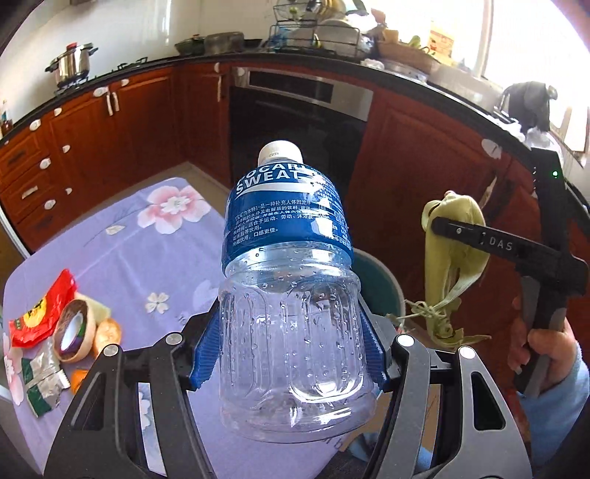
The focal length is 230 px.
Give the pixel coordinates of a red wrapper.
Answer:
(41, 313)

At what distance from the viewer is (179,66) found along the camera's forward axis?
87.6 cm

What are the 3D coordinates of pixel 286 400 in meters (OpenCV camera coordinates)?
(-0.001, 0.057, 0.066)

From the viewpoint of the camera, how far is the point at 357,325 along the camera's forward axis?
0.087 m

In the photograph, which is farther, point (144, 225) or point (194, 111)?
point (194, 111)

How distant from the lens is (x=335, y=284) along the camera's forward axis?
0.295 ft

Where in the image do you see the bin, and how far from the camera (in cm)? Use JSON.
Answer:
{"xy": [380, 284], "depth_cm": 43.6}

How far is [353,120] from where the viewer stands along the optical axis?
1.704 ft

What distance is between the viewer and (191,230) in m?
0.374

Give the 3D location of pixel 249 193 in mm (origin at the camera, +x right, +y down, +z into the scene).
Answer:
(-17, -20, 100)

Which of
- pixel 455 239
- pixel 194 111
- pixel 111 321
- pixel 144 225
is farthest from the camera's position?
pixel 194 111

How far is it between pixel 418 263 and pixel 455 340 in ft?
1.632

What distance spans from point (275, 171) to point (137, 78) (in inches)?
50.86

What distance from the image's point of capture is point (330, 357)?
7.6 cm

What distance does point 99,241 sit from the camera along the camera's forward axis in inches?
12.87

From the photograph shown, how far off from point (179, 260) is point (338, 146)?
51.3cm

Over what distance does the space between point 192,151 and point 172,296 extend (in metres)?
1.231

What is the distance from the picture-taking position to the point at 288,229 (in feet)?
0.296

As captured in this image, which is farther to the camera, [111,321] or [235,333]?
[111,321]
